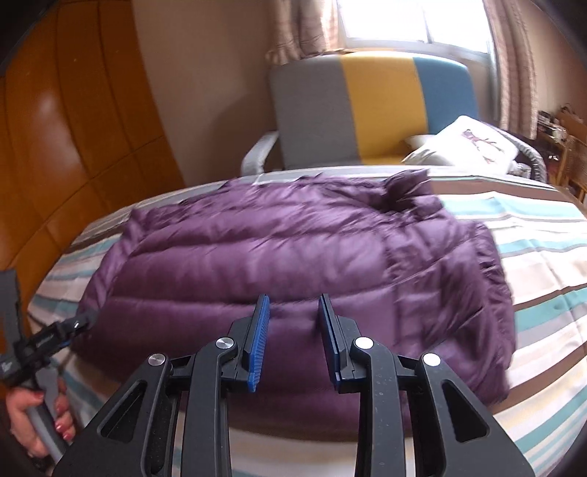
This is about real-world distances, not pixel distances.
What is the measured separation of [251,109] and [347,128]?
2.237 ft

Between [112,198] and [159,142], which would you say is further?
[159,142]

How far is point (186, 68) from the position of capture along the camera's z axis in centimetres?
107.1

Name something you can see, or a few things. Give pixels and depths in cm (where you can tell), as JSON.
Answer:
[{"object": "purple puffer jacket", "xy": [293, 257]}, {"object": "white cushion", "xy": [466, 147], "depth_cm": 55.5}, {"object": "orange padded headboard", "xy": [74, 147]}]

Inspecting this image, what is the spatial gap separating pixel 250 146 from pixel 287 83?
59.0cm

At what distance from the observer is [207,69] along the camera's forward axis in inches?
42.48

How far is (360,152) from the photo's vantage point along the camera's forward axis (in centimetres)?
100.7

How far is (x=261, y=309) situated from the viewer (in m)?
0.103

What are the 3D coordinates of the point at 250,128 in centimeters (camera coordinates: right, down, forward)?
(-28.4, -77.0, 134.1)

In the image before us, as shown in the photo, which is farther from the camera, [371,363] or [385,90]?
[385,90]

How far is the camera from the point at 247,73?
43.10 inches

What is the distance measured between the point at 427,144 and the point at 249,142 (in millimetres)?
1137

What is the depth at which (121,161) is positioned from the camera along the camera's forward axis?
103.9 centimetres

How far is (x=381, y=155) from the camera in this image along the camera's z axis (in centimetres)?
97.6

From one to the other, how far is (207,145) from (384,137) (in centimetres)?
119.9

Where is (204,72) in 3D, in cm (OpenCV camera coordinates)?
(-59.4, -115.1, 109.7)

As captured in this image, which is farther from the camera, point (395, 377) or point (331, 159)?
point (331, 159)

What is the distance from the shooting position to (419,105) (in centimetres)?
83.4
